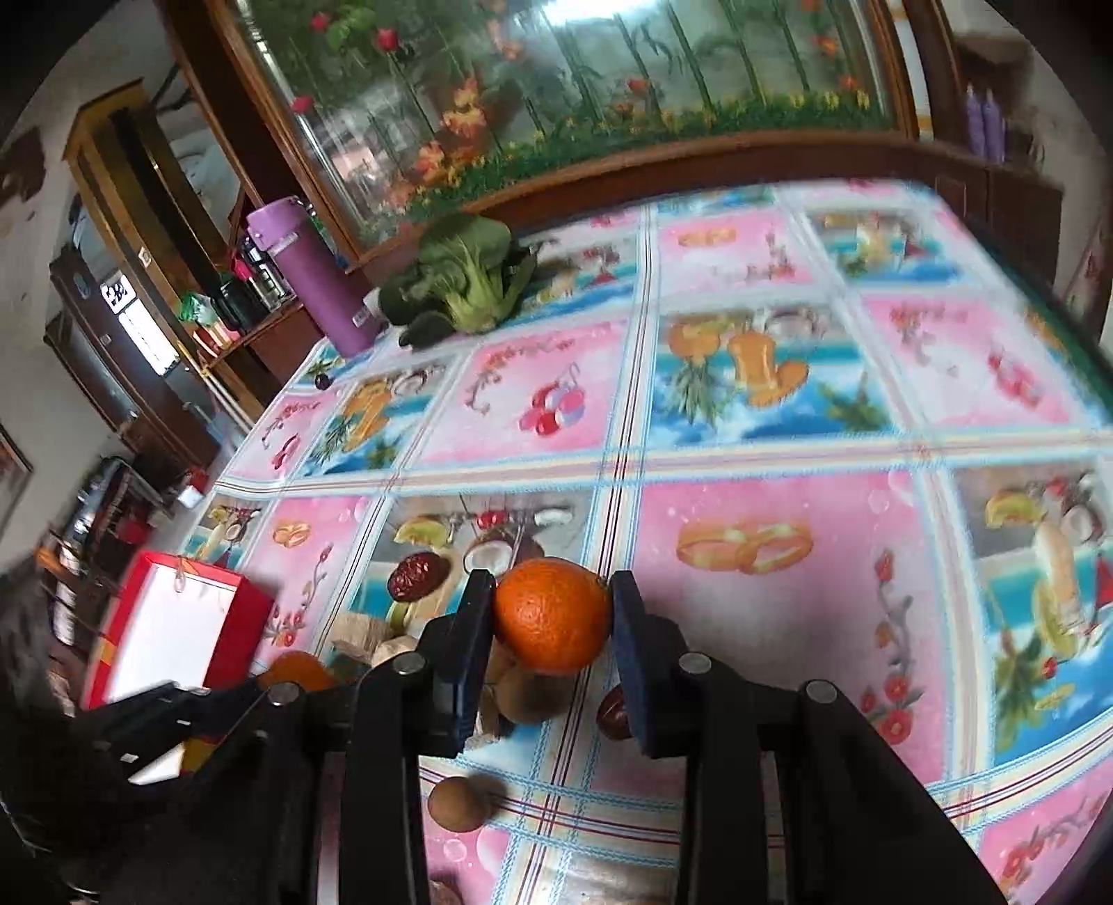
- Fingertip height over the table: 37mm
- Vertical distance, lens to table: 150mm
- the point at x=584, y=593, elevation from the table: 51mm
